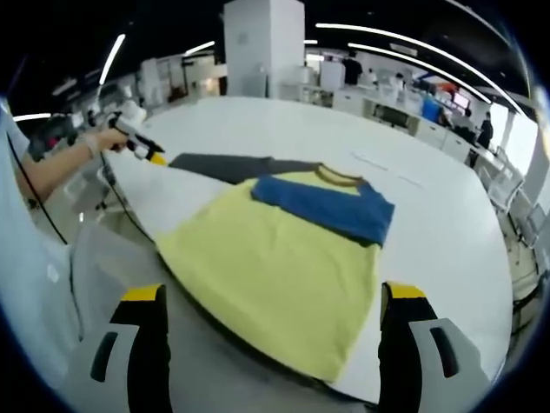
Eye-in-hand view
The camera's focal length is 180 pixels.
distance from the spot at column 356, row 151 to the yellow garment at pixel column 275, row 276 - 516 mm.
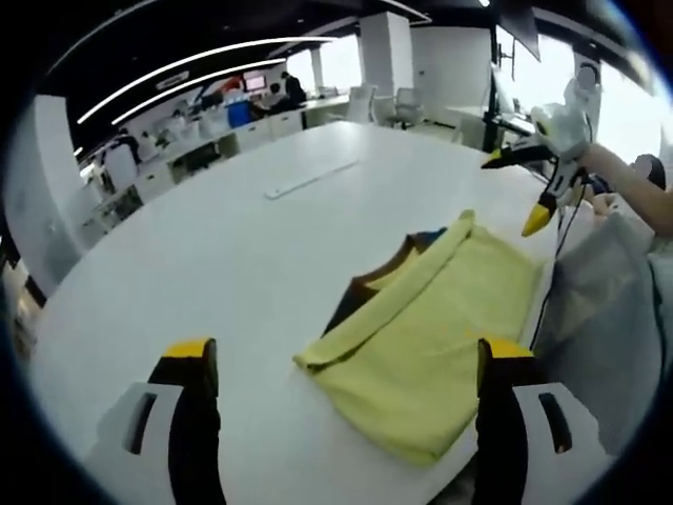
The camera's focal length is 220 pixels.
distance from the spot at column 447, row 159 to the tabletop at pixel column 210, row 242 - 698 mm.
